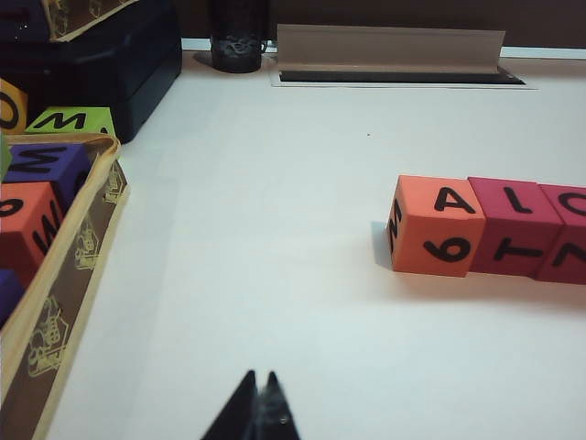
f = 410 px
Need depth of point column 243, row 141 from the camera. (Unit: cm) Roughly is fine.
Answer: Its depth is about 45cm.
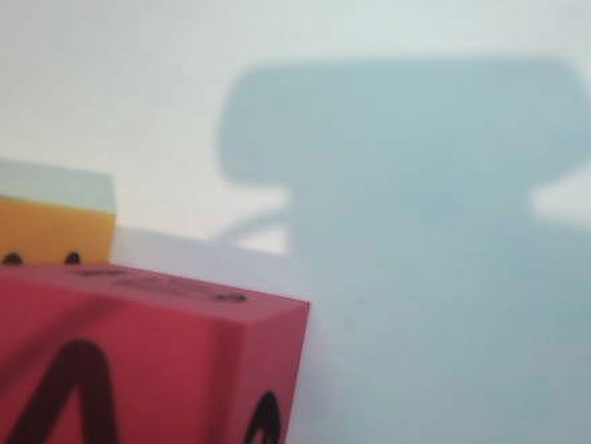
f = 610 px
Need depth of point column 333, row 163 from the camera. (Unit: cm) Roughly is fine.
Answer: Its depth is about 14cm.
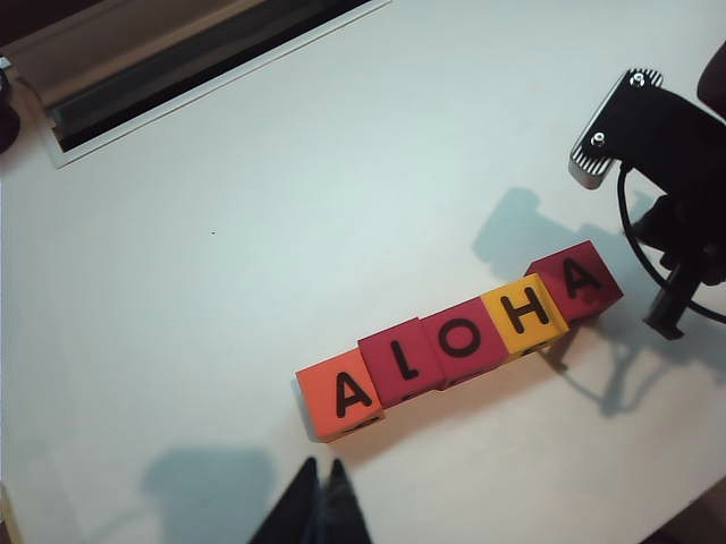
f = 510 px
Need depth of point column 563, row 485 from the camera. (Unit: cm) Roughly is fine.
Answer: Its depth is about 39cm.
